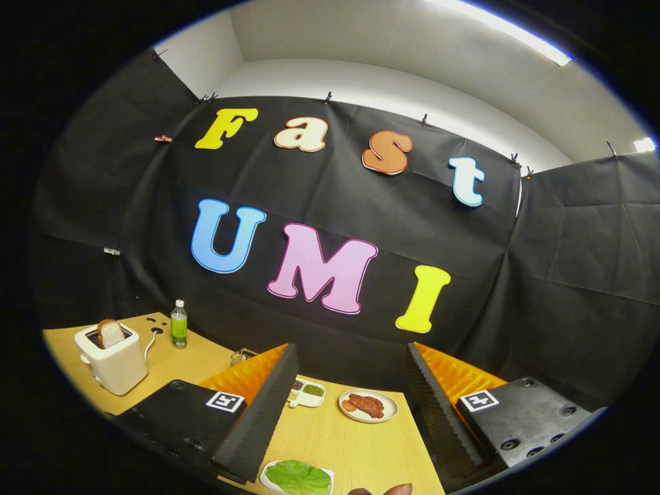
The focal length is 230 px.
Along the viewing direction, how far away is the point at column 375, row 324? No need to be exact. approximately 783 mm
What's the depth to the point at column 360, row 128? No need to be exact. approximately 860 mm
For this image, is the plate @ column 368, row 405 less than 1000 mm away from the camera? yes
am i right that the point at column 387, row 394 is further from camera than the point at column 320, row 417 yes
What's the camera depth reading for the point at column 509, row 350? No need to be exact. approximately 586 mm
